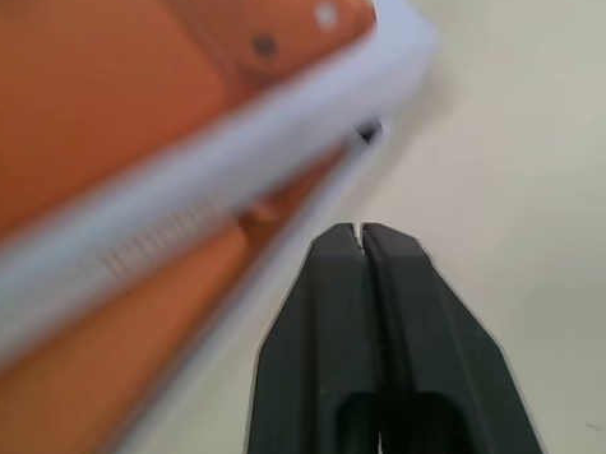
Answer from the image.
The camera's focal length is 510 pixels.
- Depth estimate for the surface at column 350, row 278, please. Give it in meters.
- approximately 0.071 m
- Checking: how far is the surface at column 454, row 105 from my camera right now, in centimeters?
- approximately 18.0 cm
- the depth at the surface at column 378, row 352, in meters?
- approximately 0.067 m
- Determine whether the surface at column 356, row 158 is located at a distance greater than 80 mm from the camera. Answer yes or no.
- yes
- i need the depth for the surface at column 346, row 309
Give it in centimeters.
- approximately 6.7 cm
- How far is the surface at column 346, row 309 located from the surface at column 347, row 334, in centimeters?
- approximately 0.4 cm
